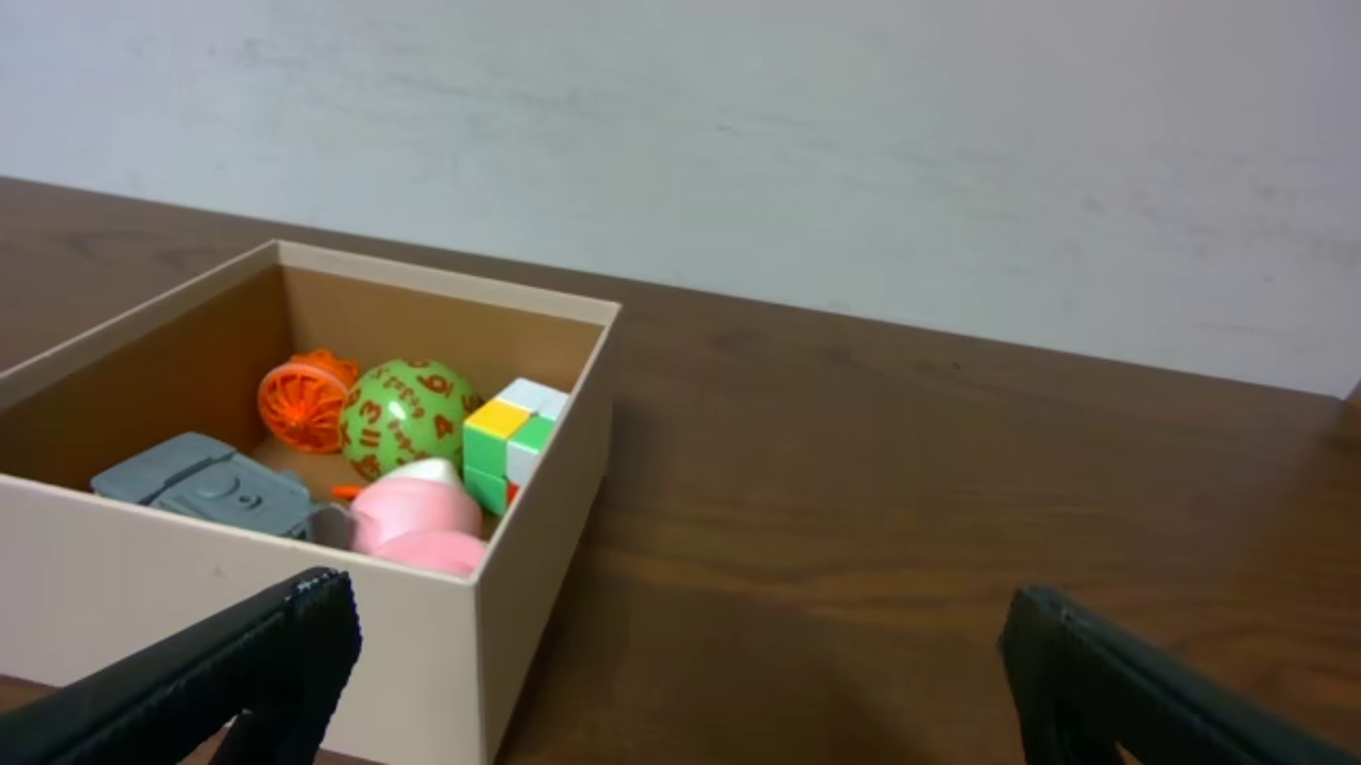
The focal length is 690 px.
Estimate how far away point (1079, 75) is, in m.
0.492
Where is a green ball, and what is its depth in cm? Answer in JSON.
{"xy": [413, 400], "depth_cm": 31.1}
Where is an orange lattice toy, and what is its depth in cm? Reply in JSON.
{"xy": [305, 385], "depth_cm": 34.3}
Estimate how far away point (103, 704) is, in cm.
6.1
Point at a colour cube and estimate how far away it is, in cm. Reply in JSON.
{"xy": [507, 428], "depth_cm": 31.3}
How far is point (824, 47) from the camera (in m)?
0.498
